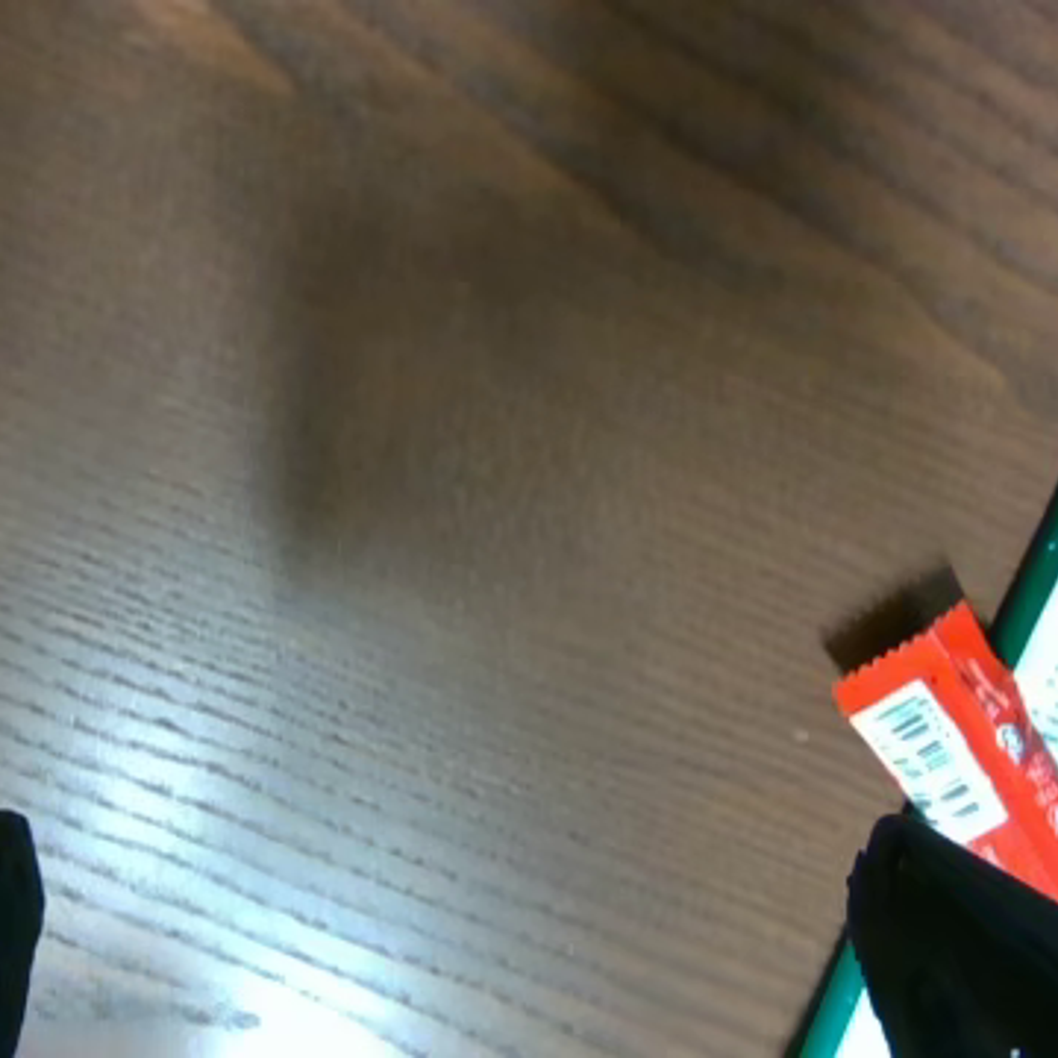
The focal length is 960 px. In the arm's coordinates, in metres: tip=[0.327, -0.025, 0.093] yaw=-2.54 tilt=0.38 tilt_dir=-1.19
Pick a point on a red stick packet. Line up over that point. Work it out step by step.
Red stick packet: pixel (933, 703)
Spot straight below the gripper: (391, 653)
Offset right in the image ≈ 0.108 m
Offset up in the image ≈ -0.006 m
Image right, in the arm's axes = (cos(yaw), sin(yaw)) = (cos(-2.54), sin(-2.54)) = (-0.824, -0.566)
Image up, in the arm's axes = (-sin(yaw), cos(yaw)) = (0.566, -0.824)
Move = offset right × image right + offset up × image up = 0.108 × (-0.824, -0.566) + (-0.006) × (0.566, -0.824) = (-0.092, -0.056) m
New position = tip + move = (0.327, -0.025) + (-0.092, -0.056) = (0.235, -0.081) m
Distance to move = √((-0.092)² + (-0.056)²) = 0.108 m
Lined up already (within 0.02 m)? 0.108 ≥ 0.02, so no
